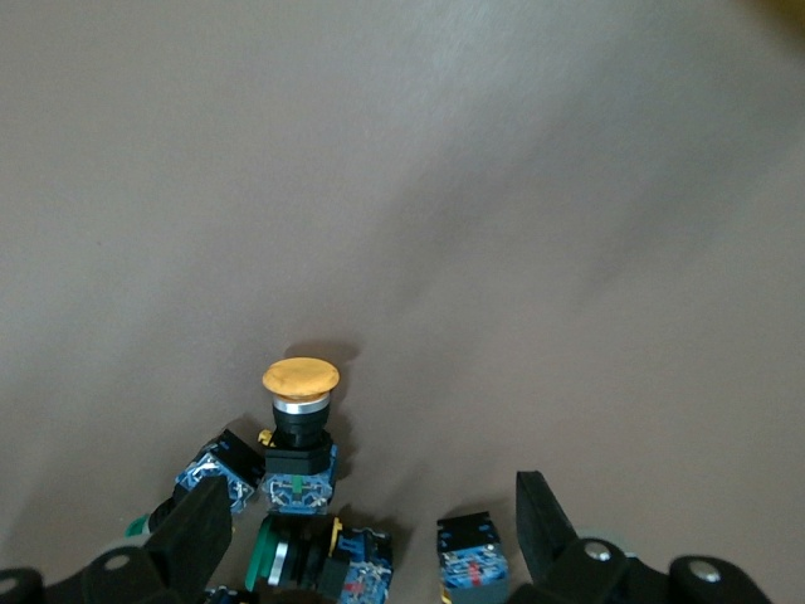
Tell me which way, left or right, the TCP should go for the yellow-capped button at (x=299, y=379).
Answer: Left.
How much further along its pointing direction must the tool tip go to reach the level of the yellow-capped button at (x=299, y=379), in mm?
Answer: Approximately 80 mm.
